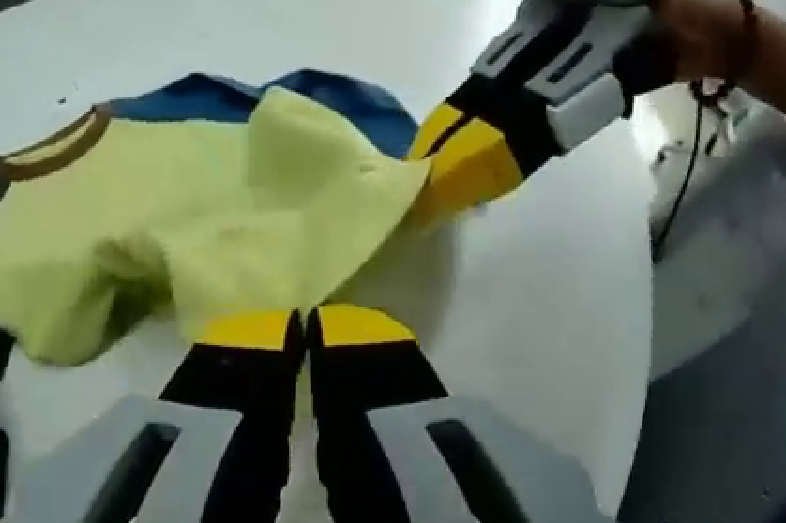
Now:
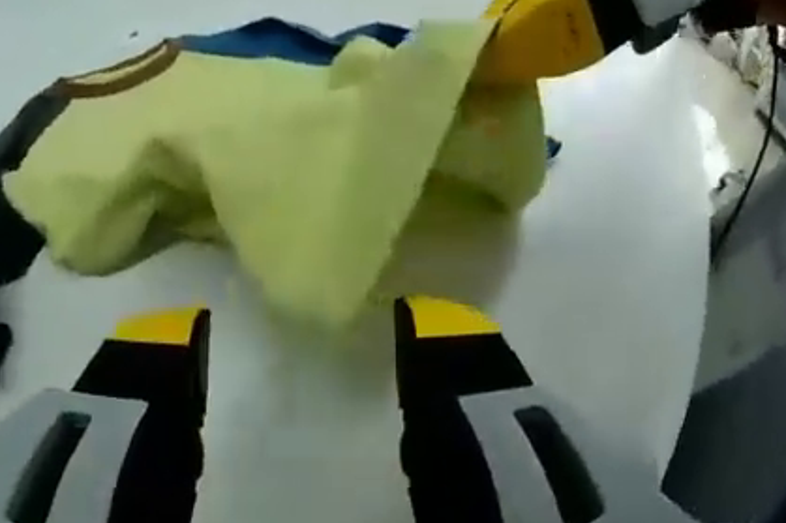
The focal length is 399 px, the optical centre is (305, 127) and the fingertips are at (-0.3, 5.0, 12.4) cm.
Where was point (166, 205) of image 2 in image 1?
[124, 292]
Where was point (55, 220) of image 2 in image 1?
[22, 320]
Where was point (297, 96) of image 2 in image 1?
[228, 161]
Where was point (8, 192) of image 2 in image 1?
out of view
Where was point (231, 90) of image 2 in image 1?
[164, 160]
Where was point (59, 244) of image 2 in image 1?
[32, 343]
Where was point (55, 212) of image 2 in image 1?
[19, 311]
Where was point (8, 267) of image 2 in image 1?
out of view
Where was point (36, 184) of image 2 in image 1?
out of view
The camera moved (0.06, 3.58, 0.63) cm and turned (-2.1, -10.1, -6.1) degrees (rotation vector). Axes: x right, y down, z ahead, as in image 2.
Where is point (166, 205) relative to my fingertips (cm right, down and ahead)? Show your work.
Same point in image 1: (124, 292)
Lens distortion: too large to triangulate
Estimated depth ≈ 20.9 cm
Right of the camera ≈ -7.7 cm
Down from the camera ≈ 4.3 cm
From the fingertips = (right, down, depth) − fingertips = (-7.7, 4.3, 20.9) − (-0.3, 5.0, 12.4) = (-7.4, -0.7, 8.5) cm
Is that point where the fingertips would close? no
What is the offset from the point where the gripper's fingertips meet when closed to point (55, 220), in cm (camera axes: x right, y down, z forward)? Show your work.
Same point in image 1: (22, 320)
Lens distortion: too large to triangulate
Estimated depth ≈ 19.6 cm
Right of the camera ≈ -14.7 cm
Down from the camera ≈ 5.5 cm
From the fingertips = (right, down, depth) − fingertips = (-14.7, 5.5, 19.6) − (-0.3, 5.0, 12.4) = (-14.4, 0.5, 7.2) cm
Is that point where the fingertips would close? no
